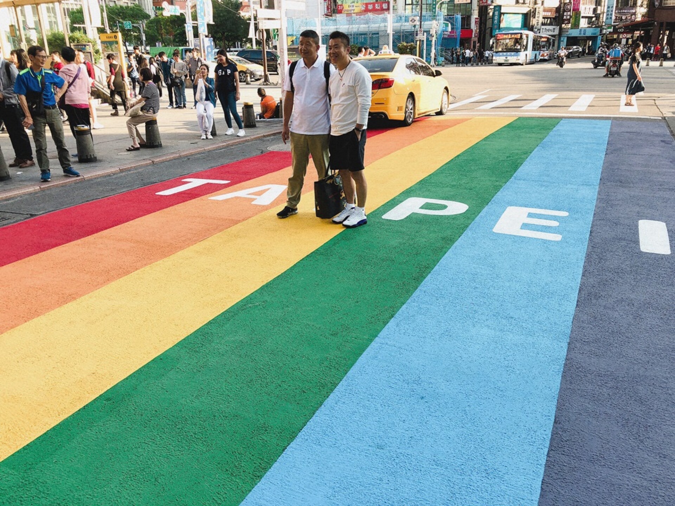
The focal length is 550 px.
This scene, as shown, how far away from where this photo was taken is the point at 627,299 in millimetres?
4594

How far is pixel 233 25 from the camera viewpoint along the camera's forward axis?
7981cm

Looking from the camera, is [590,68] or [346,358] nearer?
[346,358]

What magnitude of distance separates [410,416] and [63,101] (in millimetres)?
10549

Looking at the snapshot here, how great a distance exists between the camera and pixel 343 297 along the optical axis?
15.5ft

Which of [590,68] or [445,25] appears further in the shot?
[445,25]

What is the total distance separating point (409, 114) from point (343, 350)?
38.3ft

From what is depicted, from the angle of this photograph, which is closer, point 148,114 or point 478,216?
point 478,216

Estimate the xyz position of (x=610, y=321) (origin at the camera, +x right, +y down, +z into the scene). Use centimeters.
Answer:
(209, 53, 423)

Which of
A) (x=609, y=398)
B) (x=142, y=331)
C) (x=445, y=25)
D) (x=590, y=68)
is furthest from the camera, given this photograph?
(x=445, y=25)

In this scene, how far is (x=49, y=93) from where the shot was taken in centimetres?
923

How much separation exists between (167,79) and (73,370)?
1970 centimetres

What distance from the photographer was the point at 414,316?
4.36 meters

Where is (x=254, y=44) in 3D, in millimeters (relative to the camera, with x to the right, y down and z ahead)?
(-5364, -13427, 35406)

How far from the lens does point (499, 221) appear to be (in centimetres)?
657

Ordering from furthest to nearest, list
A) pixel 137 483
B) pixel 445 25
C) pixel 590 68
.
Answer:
pixel 445 25
pixel 590 68
pixel 137 483

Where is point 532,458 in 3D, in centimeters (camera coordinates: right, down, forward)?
(101, 106, 285)

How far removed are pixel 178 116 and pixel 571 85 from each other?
59.9ft

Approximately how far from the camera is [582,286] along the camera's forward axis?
15.9 feet

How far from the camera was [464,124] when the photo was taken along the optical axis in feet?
47.3

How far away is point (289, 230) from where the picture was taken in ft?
21.4

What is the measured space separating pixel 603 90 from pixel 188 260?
22.6 m

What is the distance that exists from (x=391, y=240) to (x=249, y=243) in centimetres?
157
